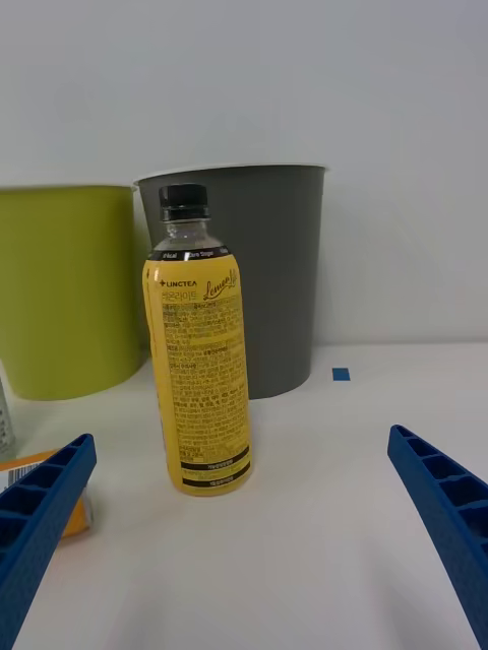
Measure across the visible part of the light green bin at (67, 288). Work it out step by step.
True span ≈ 22.8 cm
Opposite edges: (69, 186), (75, 397)
Span in pixels = √((75 − 69)² + (397 − 186)²) = 211 px
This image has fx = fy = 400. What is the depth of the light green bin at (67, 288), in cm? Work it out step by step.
Distance = focal length × true span / span in pixels = 400 × 22.8 / 211 = 43.2 cm
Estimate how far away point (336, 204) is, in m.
0.512
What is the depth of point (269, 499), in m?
0.270
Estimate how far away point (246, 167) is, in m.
0.334
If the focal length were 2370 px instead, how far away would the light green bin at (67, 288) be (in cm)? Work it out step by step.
Distance = focal length × true span / span in pixels = 2370 × 22.8 / 211 = 256.1 cm
